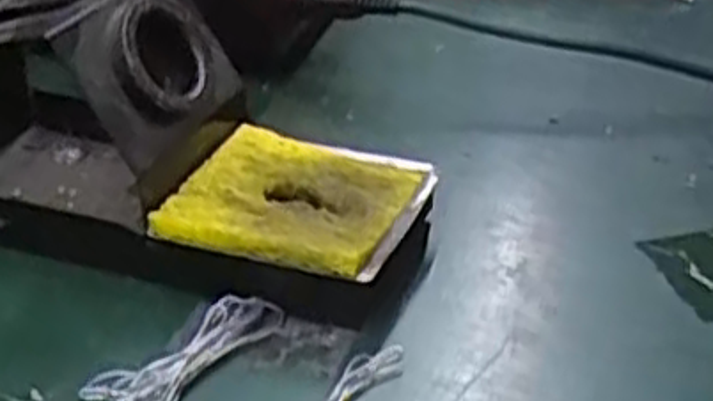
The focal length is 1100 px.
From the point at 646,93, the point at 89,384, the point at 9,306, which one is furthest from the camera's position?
the point at 646,93

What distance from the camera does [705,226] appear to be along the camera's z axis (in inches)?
14.27

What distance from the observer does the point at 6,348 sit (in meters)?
0.311

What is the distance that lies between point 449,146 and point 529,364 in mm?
130

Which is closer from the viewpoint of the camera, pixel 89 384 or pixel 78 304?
pixel 89 384

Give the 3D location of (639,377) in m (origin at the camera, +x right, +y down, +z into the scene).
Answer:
(0.078, 0.048, 0.298)

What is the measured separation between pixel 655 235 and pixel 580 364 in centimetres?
7.5

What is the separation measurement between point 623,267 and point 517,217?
4.1 cm

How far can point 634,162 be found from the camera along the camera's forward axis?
402 millimetres

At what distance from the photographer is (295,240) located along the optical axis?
0.312 meters

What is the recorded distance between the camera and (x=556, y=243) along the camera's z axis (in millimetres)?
350

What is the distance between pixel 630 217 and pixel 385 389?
11.9cm

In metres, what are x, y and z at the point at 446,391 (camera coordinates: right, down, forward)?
(0.024, 0.052, 0.297)

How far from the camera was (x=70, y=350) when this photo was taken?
311 millimetres

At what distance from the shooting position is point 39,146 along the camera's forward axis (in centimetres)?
40.2

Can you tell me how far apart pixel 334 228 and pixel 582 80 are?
15.6cm

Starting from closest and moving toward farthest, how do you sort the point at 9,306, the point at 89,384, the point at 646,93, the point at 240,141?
the point at 89,384 → the point at 9,306 → the point at 240,141 → the point at 646,93

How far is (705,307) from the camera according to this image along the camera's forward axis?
1.071 feet

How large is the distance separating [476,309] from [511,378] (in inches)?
1.29

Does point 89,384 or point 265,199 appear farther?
point 265,199

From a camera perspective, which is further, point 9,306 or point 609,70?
point 609,70

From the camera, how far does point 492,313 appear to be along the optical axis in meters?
0.323

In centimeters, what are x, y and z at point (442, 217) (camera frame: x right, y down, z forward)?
(2.9, 0.6, 36.8)
